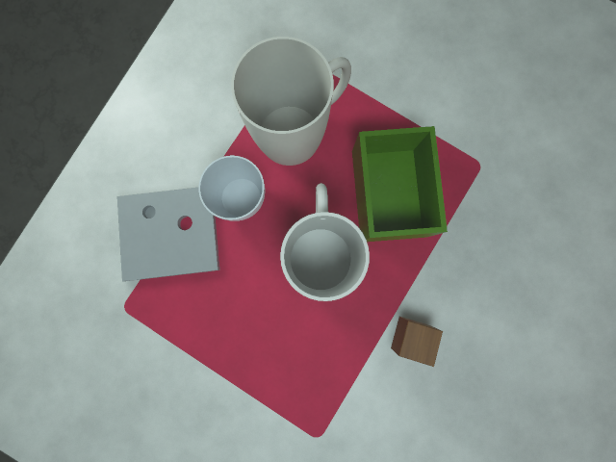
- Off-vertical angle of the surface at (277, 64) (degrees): 1
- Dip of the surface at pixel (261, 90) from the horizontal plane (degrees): 86
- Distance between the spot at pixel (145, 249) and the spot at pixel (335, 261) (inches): 8.7
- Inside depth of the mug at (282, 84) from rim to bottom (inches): 4.6
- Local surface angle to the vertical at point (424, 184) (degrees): 0
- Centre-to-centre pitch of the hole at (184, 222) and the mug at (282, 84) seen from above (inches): 6.4
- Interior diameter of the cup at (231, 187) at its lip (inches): 2.5
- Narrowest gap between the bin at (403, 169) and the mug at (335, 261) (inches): 0.5
